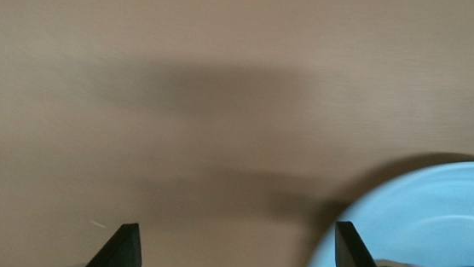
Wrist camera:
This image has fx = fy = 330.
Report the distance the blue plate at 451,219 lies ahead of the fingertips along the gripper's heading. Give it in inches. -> 1.5
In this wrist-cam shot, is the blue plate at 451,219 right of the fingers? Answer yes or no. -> yes
